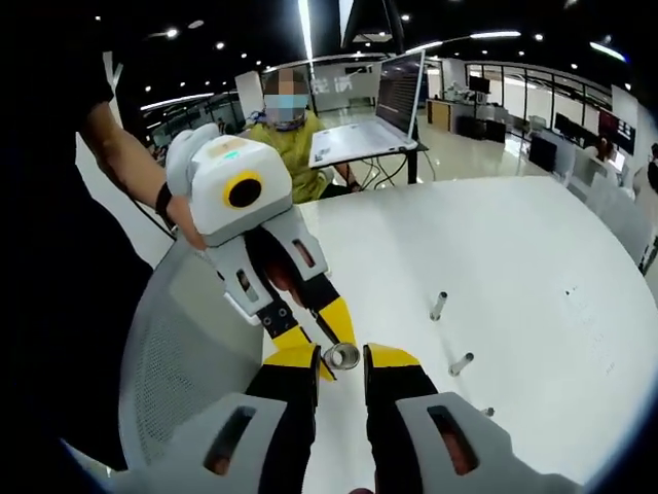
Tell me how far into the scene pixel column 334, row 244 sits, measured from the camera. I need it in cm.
45.6 centimeters.
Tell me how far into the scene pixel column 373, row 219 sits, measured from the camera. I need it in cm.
50.2 centimeters.
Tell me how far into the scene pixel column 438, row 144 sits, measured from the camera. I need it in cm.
316.6 centimeters.
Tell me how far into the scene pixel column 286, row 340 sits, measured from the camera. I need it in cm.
13.2 centimeters.
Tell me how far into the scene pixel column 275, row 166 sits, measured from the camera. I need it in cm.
12.6 centimeters.
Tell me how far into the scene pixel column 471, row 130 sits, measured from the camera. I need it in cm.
343.7 centimeters.
